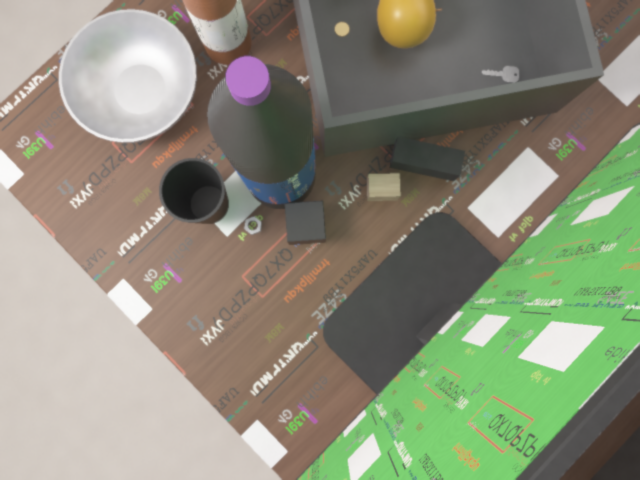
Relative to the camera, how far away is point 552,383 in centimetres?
25.3

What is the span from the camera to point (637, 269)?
0.276m

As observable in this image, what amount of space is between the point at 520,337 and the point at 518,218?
387 mm

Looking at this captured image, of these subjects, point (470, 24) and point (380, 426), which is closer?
point (380, 426)

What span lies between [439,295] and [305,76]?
12.72 inches

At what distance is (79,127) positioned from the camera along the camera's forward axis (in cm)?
70.6

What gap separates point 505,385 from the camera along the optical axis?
0.969ft

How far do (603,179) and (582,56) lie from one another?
7.61 inches

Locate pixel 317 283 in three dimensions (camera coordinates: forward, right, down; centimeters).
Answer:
(68.4, -0.3, 5.4)

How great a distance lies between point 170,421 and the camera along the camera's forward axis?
150.0 centimetres

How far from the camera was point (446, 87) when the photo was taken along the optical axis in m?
0.706

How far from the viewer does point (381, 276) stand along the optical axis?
67.5 centimetres

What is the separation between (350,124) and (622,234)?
0.315 m

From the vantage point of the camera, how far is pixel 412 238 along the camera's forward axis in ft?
2.229

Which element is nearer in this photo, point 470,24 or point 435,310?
point 435,310

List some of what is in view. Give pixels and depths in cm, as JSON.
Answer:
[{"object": "block", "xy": [305, 222], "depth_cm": 64.6}, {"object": "cup", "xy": [194, 192], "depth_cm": 69.1}]

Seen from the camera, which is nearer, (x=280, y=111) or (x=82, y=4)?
(x=280, y=111)

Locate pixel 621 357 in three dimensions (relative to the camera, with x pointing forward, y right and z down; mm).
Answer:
(222, 120, 47)
